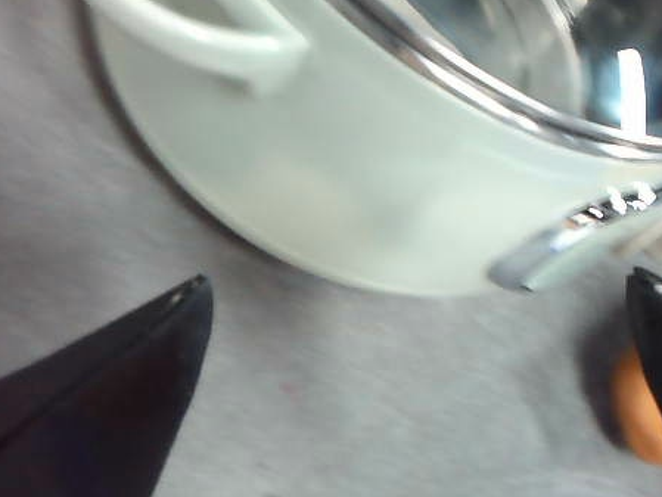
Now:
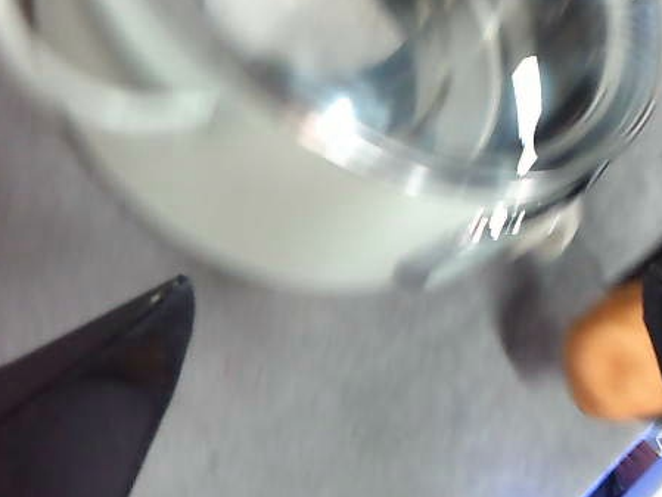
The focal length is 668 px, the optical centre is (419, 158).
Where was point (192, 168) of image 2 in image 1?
[273, 132]
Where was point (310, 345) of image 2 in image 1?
[382, 368]
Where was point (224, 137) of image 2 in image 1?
[317, 84]
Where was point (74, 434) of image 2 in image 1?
on the gripper
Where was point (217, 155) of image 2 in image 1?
[305, 110]
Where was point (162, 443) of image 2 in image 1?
[219, 474]
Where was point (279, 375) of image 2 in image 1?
[349, 400]
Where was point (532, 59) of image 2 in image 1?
[619, 54]
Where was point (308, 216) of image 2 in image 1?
[404, 188]
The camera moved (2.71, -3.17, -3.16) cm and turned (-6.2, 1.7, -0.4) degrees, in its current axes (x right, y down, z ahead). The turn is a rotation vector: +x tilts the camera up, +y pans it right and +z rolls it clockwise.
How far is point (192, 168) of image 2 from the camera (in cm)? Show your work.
In image 1: (273, 132)
Lens distortion: small
Without the rotation = (273, 132) rotated by (6.2, -1.7, 0.4) degrees = (251, 57)
Shift in y = 57 - 168 = -111 px
Pixels from centre = 57 - 158 = -101 px
Depth = (focal length × move down - pixels from centre × move ahead) / shift = (668 × (-3.17) - (-101) × (-3.16)) / (-111) = (-2117.56 - 319.16) / (-111) = -2436.72 / (-111) = 22.0 cm
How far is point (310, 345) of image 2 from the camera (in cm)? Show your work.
In image 1: (382, 368)
Lens distortion: small
Without the rotation = (382, 368) rotated by (6.2, -1.7, 0.4) degrees = (362, 291)
Shift in y = 291 - 345 = -54 px
Pixels from centre = 291 - 158 = 133 px
Depth = (focal length × move down - pixels from centre × move ahead) / shift = (668 × (-3.17) - 133 × (-3.16)) / (-54) = (-2117.56 - (-420.28)) / (-54) = -1697.28 / (-54) = 31.4 cm
